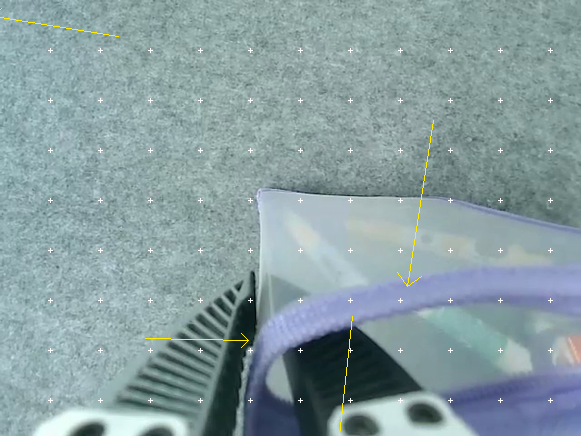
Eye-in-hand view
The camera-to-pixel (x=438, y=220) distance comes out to 27 cm.
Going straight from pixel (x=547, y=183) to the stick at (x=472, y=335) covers 12 cm.
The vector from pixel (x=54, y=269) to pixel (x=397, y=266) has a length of 24 cm.
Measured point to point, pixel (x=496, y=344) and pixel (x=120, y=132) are 30 cm apart.
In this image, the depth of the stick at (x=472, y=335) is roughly 25 cm.
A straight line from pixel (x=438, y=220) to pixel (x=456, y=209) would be 2 cm long.
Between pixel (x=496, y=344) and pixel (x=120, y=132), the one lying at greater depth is pixel (x=120, y=132).
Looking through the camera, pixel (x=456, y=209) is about 28 cm away.
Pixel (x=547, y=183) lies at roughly 29 cm from the camera.
